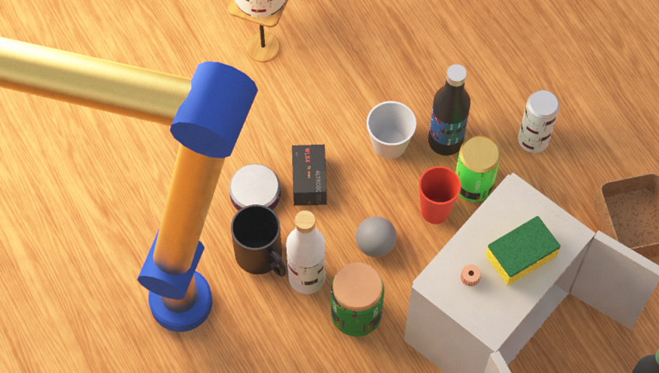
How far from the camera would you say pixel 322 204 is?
241.1cm

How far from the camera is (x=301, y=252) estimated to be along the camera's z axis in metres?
2.206

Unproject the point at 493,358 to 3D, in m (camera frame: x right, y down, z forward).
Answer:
(0.233, 0.244, 2.052)

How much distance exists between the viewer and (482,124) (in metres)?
2.476

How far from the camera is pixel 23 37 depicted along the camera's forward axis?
2547mm

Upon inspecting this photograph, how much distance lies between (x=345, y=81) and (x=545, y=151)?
1.193 feet

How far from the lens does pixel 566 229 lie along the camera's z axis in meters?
2.137

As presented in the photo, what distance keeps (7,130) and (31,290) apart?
0.299m

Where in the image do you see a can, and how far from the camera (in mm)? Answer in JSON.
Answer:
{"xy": [477, 168], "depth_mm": 2305}

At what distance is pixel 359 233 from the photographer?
7.655 ft

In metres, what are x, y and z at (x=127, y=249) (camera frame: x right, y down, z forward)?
(-0.332, 0.104, 2.377)

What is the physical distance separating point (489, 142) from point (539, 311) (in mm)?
282

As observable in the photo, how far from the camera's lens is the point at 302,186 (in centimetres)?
237.0

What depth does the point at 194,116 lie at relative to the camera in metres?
1.613

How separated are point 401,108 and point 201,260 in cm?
41.6

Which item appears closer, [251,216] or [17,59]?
[17,59]

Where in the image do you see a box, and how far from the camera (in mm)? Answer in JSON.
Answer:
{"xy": [309, 175], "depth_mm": 2378}

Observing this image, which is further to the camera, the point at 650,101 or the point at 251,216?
the point at 650,101

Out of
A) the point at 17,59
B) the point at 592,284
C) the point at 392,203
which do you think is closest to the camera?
the point at 17,59
